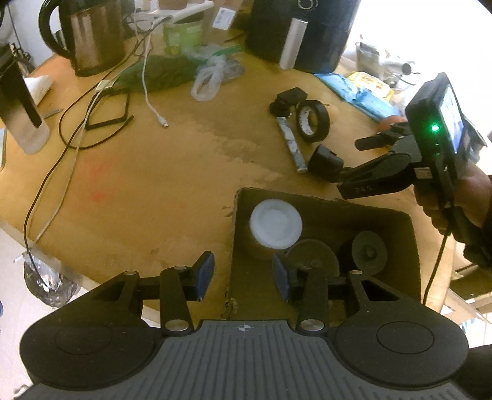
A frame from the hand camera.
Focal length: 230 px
For a 2 centimetres opening, is the white-lidded jar near <275, 223> narrow enough?
no
How far would I have to move to get from the steel kettle near <89, 37> to the wooden bench near <153, 184> in a straight line?
43.8 centimetres
Which one is less deep in the scene, the white-lidded jar near <275, 223> or the wooden bench near <153, 184>?
the white-lidded jar
Which one is deeper in the image, the open cardboard box near <409, 246> or the steel kettle near <89, 37>?
the steel kettle
